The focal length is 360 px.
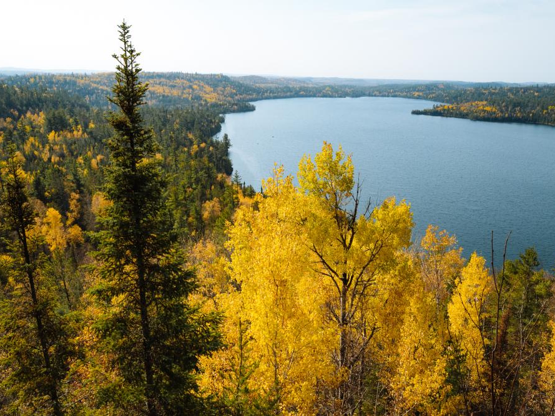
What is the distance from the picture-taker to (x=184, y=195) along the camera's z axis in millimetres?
67177

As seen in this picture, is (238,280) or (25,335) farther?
(238,280)

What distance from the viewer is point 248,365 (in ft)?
38.9

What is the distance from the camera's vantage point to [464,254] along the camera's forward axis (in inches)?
2046

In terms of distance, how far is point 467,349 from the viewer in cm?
2126

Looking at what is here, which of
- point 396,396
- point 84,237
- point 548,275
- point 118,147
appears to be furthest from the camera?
point 84,237

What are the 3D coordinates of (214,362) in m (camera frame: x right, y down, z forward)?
(-2.17, 5.32, 12.33)

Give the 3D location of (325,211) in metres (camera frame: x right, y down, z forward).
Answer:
(1.87, 0.15, 13.93)

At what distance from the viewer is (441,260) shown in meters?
34.7

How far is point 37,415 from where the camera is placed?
11.1 metres

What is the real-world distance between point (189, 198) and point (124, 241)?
6214 centimetres

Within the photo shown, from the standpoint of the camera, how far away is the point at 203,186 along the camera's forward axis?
258ft

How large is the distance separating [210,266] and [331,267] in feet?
57.5

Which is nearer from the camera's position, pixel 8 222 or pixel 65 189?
pixel 8 222

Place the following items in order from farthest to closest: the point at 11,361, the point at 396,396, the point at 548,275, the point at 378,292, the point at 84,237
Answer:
the point at 84,237 → the point at 548,275 → the point at 378,292 → the point at 396,396 → the point at 11,361

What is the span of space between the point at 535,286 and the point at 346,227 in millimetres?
26919

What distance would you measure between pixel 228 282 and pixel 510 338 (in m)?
23.6

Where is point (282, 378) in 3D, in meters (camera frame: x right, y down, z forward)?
(0.17, 5.90, 12.35)

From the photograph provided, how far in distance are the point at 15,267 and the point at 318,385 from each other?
13985mm

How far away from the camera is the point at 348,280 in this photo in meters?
15.1

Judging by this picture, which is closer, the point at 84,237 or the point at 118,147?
the point at 118,147

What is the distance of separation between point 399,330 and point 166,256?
12.2 metres

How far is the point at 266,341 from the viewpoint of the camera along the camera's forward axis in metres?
12.6
